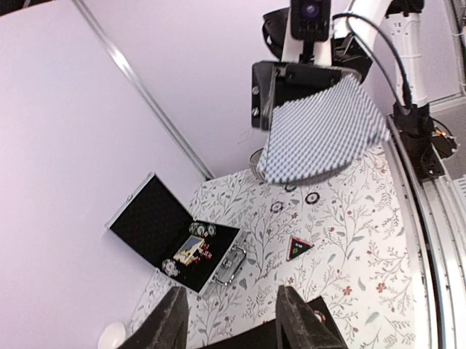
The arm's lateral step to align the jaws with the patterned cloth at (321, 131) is 0.06 metres to the right.
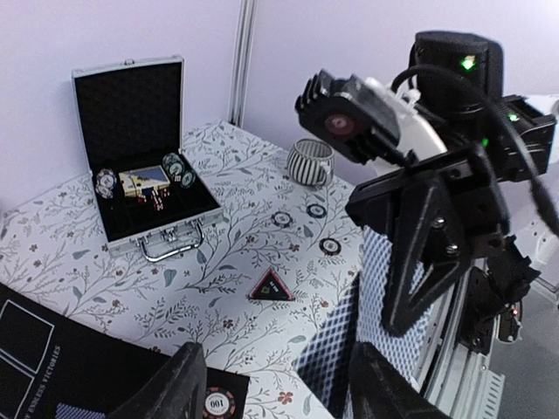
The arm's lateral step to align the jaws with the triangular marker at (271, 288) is 0.01 metres to the left.
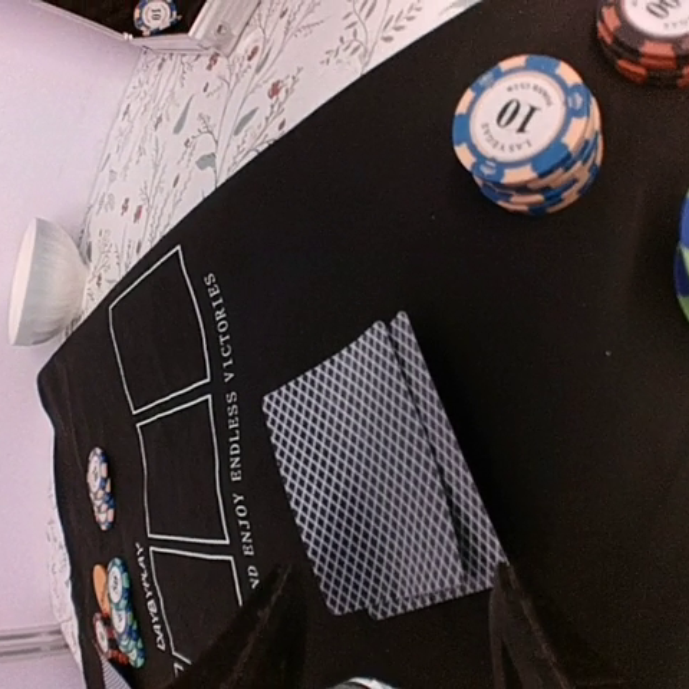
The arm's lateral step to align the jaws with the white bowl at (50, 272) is 0.30 metres to the left.
